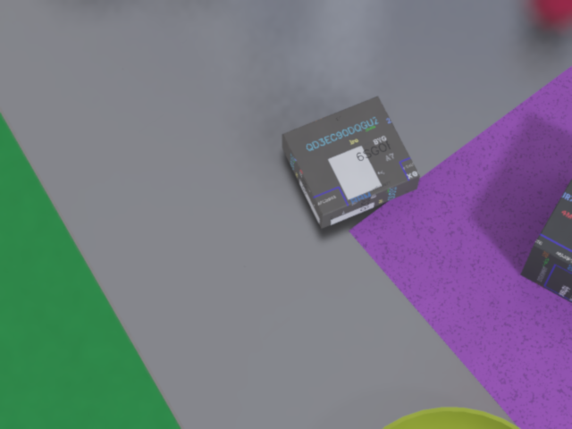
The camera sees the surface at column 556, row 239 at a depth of 41.0 inches.
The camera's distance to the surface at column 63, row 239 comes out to 73.8 inches.
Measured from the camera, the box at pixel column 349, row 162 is 43.5 inches away.
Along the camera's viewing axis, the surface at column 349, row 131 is 43.9 inches out.
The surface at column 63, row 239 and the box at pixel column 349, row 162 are 33.2 inches apart.
